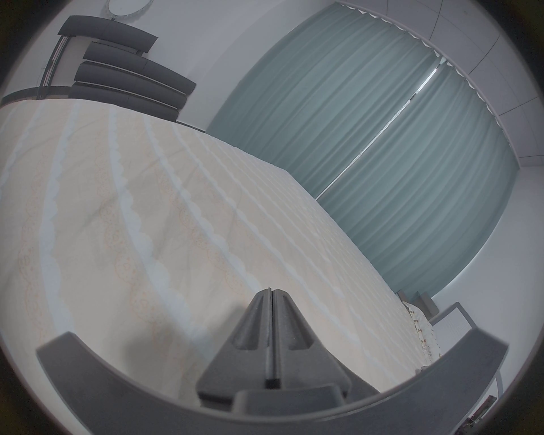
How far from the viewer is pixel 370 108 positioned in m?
0.953

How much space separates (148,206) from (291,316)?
0.159 metres

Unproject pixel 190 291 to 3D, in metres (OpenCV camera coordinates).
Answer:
(-0.065, 0.059, 0.101)

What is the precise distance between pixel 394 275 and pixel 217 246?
1.696m

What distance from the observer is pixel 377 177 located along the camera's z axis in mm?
1069

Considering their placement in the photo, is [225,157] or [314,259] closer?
[314,259]

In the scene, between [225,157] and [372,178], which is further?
[372,178]

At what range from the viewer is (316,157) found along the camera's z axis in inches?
48.76

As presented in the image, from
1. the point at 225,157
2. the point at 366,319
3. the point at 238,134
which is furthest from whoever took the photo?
the point at 238,134

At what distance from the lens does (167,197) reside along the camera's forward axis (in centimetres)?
15.0

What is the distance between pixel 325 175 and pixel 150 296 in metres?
1.364

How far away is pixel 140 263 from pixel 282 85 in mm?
1804

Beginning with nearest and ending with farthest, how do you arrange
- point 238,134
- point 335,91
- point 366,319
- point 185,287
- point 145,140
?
point 185,287 < point 145,140 < point 366,319 < point 335,91 < point 238,134

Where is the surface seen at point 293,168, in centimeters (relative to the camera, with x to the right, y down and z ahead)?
(21.5, -46.5, 133.3)

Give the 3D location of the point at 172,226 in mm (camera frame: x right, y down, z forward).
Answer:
(-99, 9, 130)

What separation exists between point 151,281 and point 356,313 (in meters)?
0.354

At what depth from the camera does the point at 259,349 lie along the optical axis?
45 millimetres

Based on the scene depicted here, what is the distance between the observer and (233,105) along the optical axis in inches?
58.43

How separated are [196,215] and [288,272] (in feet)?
0.489

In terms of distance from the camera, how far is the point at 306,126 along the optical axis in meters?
1.215

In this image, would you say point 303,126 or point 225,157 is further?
point 303,126

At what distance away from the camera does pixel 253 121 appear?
4.671 ft

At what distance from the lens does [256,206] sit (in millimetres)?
298
